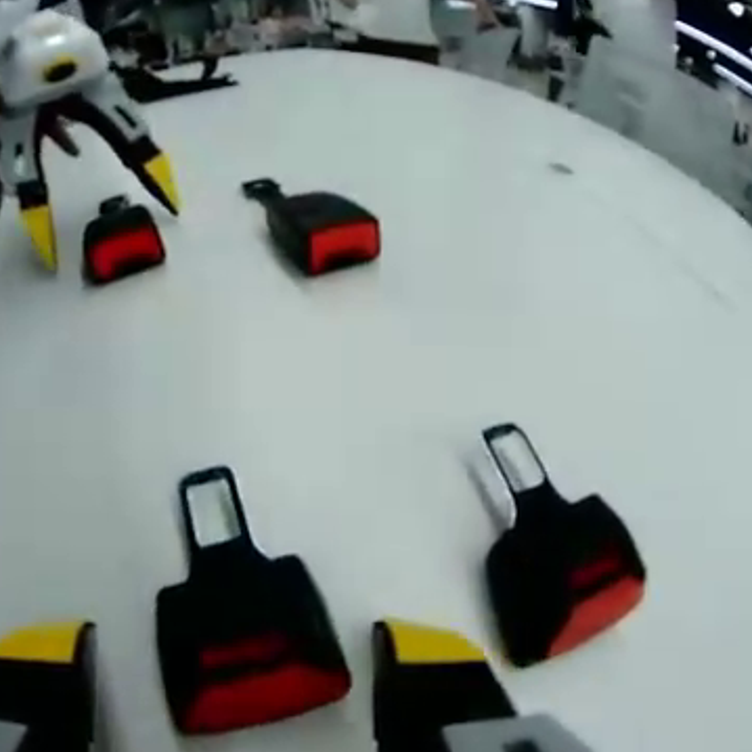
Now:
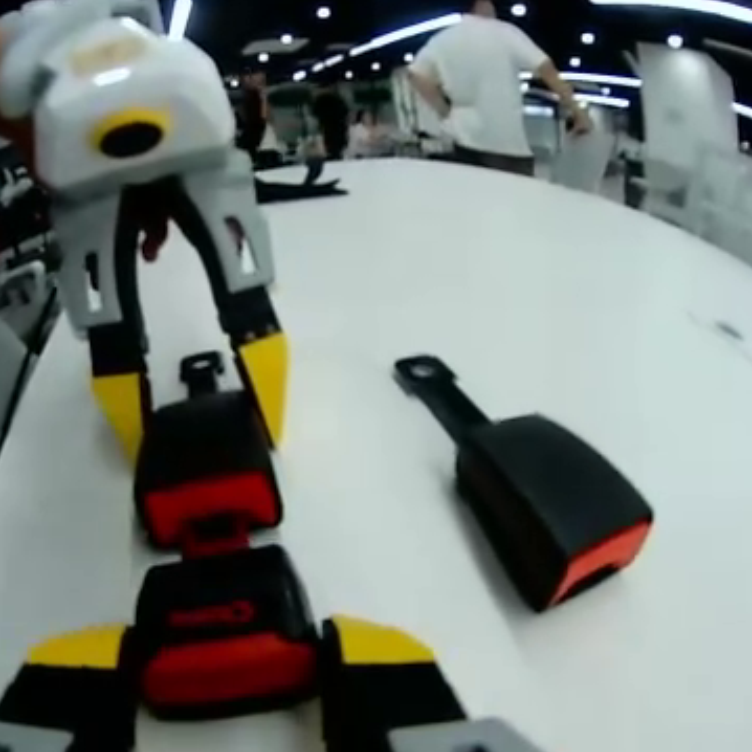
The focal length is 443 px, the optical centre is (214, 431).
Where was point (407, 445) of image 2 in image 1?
[244, 223]
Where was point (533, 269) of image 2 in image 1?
[379, 128]
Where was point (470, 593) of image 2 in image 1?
[274, 276]
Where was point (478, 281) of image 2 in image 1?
[326, 138]
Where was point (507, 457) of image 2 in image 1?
[288, 207]
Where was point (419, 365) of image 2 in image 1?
[258, 183]
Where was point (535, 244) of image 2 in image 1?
[392, 112]
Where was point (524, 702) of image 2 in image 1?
[309, 317]
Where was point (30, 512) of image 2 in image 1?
[12, 299]
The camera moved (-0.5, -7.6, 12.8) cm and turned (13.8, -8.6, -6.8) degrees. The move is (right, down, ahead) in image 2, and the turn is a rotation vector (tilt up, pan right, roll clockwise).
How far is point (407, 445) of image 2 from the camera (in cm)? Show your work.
Same point in image 1: (244, 223)
Lens distortion: too large to triangulate
Depth by eye ≈ 18.2 cm
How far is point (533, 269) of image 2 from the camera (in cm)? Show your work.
Same point in image 1: (379, 128)
Lens distortion: too large to triangulate
Depth by eye ≈ 32.7 cm
